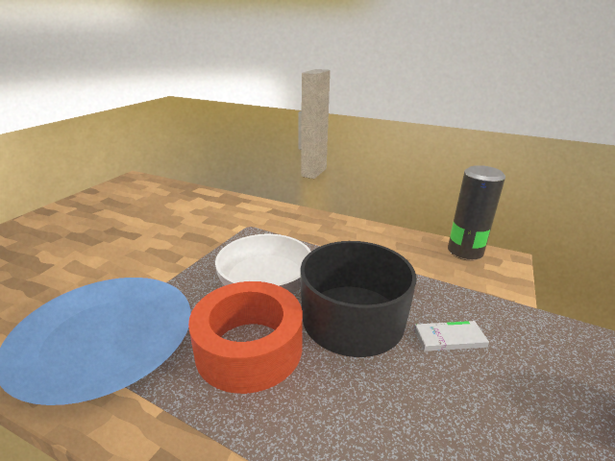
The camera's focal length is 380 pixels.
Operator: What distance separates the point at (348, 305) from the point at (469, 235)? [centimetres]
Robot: 27.2 centimeters.
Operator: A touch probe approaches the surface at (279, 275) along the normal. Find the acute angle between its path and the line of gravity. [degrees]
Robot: 0°.
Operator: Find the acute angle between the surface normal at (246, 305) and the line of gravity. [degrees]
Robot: 90°.
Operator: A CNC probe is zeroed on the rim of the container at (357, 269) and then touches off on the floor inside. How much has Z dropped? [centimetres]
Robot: 6.7 centimeters.
